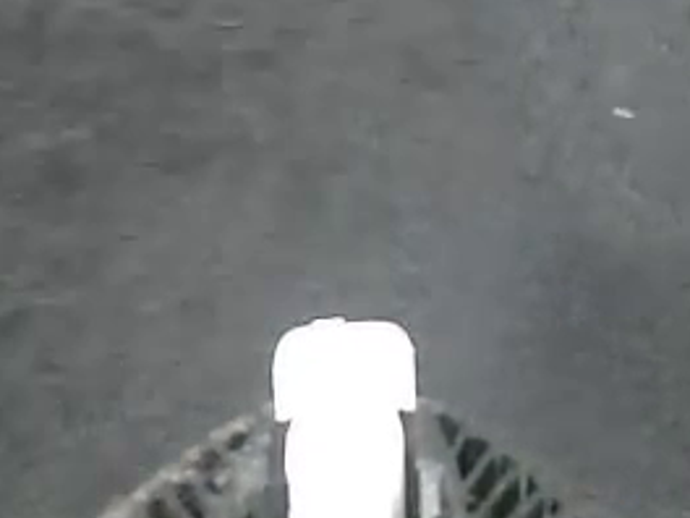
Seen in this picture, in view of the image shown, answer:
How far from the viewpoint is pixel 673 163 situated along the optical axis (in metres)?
0.178

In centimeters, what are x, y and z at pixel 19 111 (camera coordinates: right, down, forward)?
(-4.7, -2.2, 17.7)

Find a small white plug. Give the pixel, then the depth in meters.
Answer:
(346, 406), 0.120 meters

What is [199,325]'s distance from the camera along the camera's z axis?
17.9 cm

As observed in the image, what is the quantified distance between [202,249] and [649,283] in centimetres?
6.8

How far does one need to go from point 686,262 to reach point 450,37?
50mm

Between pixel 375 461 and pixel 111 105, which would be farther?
pixel 111 105

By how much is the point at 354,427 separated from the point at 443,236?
0.064m

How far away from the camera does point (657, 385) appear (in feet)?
0.589

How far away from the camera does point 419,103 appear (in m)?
0.177

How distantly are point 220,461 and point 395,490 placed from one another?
18 millimetres

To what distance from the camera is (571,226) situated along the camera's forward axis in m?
0.178

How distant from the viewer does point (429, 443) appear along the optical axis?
11.8 centimetres

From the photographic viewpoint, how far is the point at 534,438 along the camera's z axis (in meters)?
0.180

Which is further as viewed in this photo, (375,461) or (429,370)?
(429,370)

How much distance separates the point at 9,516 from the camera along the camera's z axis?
0.590 feet

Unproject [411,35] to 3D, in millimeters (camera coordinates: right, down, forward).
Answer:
(10, -33, 177)
